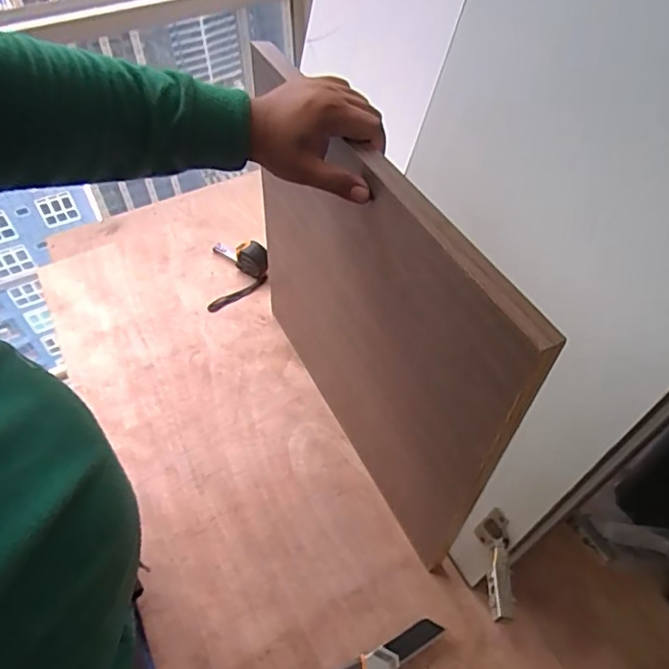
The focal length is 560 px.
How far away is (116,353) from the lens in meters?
0.885

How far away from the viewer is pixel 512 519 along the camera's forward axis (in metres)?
0.583

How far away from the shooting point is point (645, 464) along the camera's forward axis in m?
0.632

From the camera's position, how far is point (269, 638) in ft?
2.057

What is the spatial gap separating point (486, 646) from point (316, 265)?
47.6 cm

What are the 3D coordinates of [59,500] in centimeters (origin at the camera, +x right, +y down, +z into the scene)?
(-14.8, 9.0, 30.1)

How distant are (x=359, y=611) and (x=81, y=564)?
0.417m

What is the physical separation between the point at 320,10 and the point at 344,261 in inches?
23.95

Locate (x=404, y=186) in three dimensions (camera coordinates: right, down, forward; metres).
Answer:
(0.056, -0.118, 0.442)

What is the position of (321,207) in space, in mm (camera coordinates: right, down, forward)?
(-13, -129, 567)

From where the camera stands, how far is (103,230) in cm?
107.0

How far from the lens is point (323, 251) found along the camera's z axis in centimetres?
62.5

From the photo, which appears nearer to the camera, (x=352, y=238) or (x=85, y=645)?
(x=85, y=645)

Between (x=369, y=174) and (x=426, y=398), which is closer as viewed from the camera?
(x=369, y=174)

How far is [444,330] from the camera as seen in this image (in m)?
0.434

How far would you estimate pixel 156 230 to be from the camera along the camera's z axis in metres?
1.073

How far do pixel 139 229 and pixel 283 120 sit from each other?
68.2cm

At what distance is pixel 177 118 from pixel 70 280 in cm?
65.9

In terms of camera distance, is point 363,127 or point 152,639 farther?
point 152,639

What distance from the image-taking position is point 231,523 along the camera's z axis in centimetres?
71.3

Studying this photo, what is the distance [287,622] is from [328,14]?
0.921 metres

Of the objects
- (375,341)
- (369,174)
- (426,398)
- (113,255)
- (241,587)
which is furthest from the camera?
(113,255)

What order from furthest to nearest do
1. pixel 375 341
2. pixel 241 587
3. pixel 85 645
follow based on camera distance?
pixel 241 587
pixel 375 341
pixel 85 645
